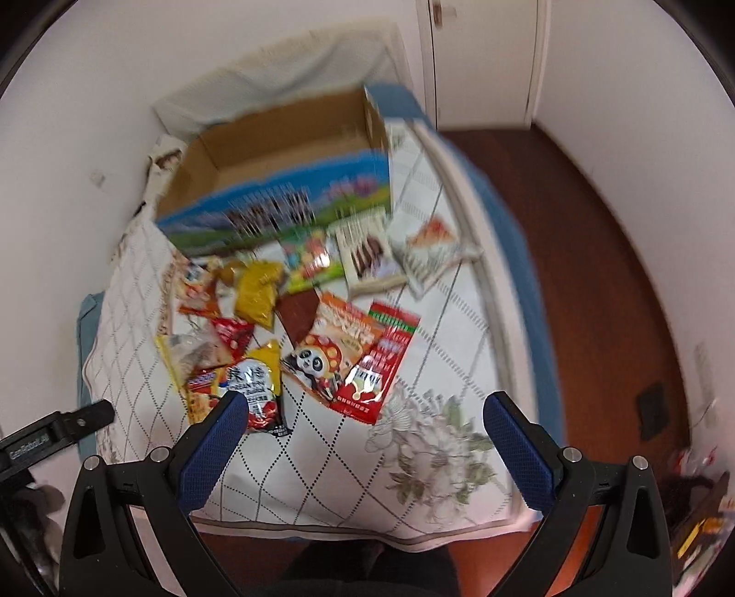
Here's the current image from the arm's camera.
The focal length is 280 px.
Find a quilted white bedspread. Give the pixel, then the depth in inches.

[459, 321], 13.1 in

Locate the open cardboard box with one point.

[285, 137]

Point to a red panda-print packet.

[353, 353]

Let me check the distance from the surface at [489, 173] to the surface at [334, 170]. Measure in inches. Leave out the unit.

64.2

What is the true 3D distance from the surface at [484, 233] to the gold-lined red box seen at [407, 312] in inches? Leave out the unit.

gold-lined red box not found

How far off is the surface at [476, 304] from the surface at [262, 101] in inches? Leave out the unit.

71.1

